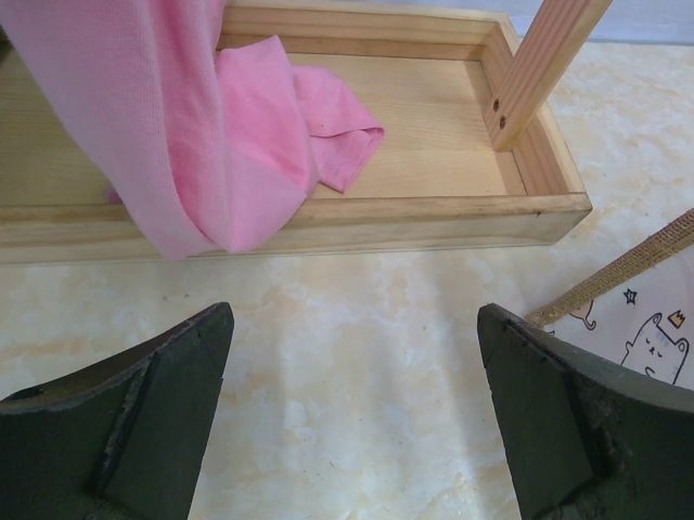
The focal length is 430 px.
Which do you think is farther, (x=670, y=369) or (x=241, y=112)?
(x=241, y=112)

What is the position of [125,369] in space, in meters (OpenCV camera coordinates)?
(-0.049, 0.024, 0.091)

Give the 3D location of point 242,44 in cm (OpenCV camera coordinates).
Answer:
(-10.2, -20.1, 39.0)

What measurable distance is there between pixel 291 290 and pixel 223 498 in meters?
0.136

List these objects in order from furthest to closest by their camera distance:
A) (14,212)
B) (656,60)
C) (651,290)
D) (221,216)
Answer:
1. (656,60)
2. (14,212)
3. (651,290)
4. (221,216)

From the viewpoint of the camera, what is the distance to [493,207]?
0.976 feet

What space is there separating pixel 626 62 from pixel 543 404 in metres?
0.553

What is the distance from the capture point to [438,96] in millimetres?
409

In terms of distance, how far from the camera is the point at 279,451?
0.258 metres

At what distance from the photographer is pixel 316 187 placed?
1.123 ft

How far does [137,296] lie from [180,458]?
209mm

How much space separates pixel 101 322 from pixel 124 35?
0.225 metres

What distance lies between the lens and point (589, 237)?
365 millimetres

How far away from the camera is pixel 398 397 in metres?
0.282

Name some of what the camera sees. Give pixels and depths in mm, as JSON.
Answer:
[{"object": "bag", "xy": [634, 272], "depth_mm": 219}]

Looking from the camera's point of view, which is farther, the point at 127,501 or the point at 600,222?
the point at 600,222

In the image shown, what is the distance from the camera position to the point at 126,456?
0.086 m

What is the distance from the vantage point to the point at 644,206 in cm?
39.0
